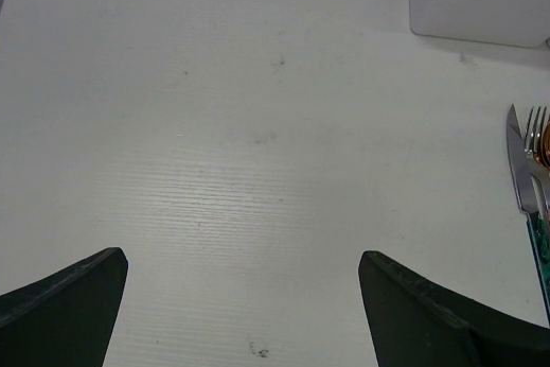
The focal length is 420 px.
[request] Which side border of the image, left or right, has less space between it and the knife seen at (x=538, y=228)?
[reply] Right.
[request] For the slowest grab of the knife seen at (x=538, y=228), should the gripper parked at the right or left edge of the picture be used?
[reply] Left.
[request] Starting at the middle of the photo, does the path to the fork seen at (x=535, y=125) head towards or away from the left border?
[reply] Away from.
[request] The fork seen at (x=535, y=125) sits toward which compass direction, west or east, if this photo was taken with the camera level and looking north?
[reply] East.
